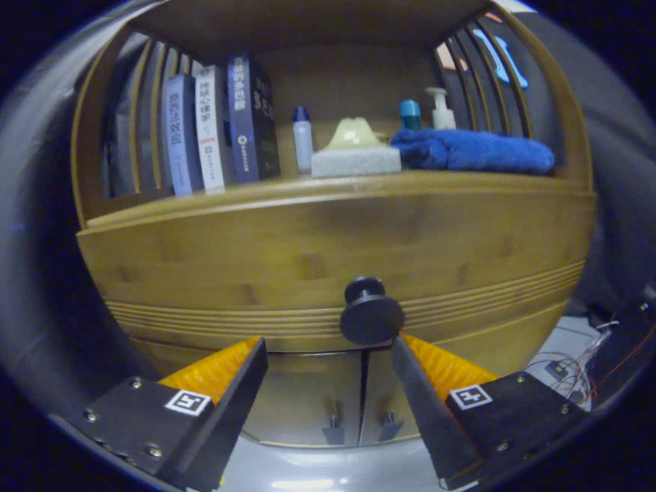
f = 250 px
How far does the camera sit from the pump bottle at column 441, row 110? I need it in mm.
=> About 346mm from the camera.
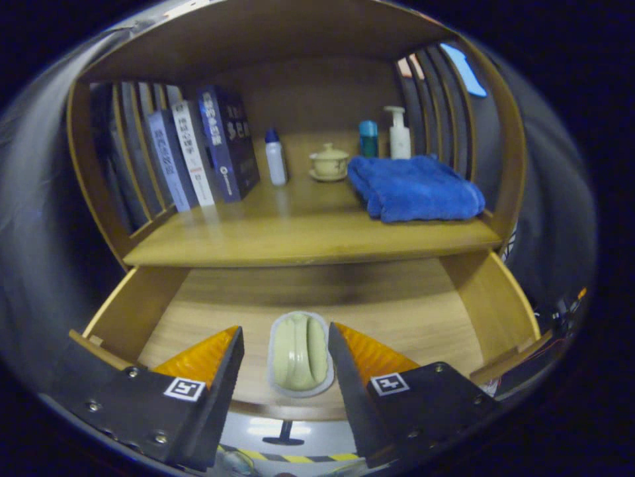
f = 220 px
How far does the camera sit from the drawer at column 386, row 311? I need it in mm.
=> About 323mm from the camera.
